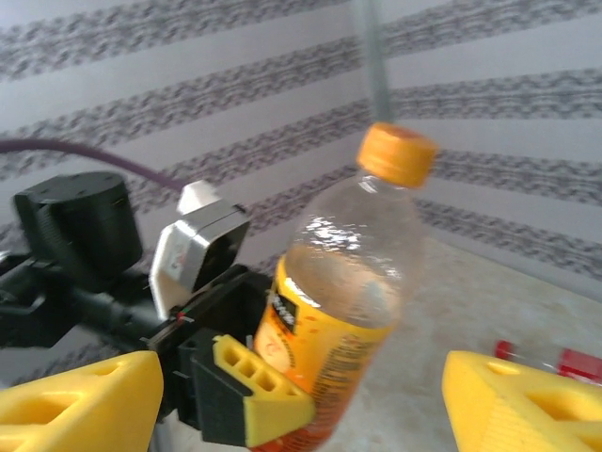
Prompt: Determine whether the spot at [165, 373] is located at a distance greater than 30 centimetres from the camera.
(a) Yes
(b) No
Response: b

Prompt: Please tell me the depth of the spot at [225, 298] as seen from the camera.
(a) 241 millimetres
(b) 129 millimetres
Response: a

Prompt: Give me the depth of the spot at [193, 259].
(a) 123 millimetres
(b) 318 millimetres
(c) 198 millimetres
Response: c

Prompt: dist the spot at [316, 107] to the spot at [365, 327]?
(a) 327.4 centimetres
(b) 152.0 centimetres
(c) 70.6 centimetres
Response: c

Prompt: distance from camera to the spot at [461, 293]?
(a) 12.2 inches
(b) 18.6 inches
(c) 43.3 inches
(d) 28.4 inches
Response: d

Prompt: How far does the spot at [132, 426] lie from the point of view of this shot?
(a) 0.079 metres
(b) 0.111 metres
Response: a

